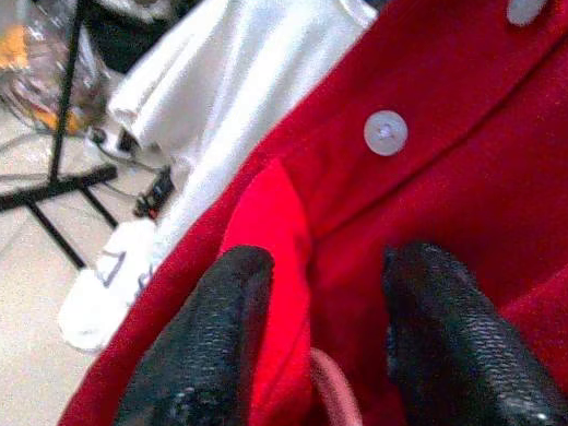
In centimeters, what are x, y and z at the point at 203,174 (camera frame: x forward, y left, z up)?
(61.8, 11.3, 5.5)

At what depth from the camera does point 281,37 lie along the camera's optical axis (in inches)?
20.68

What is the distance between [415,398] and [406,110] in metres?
0.062

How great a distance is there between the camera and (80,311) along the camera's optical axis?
0.931 meters

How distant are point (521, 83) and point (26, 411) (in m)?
0.956

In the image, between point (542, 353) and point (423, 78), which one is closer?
point (542, 353)

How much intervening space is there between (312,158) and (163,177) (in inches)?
49.26

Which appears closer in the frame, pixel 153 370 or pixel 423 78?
pixel 153 370

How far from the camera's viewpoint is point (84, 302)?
0.950m

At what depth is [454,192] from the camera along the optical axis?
89 mm

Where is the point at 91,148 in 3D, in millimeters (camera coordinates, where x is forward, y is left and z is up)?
(1287, 564, 190)

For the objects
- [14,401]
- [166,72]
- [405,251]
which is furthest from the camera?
[14,401]

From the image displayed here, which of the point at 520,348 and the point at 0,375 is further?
the point at 0,375

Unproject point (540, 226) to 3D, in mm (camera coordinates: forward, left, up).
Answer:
(79, -47, -3)

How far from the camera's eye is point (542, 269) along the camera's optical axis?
78 millimetres

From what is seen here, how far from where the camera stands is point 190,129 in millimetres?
587

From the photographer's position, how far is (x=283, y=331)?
0.315ft

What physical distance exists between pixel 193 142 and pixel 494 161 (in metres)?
0.552

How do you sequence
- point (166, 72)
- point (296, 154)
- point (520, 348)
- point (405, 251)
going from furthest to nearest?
point (166, 72)
point (296, 154)
point (405, 251)
point (520, 348)

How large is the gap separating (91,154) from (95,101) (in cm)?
16.8

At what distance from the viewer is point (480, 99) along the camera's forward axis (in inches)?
3.43

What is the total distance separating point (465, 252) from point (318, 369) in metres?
0.042

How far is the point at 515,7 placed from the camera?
0.255ft
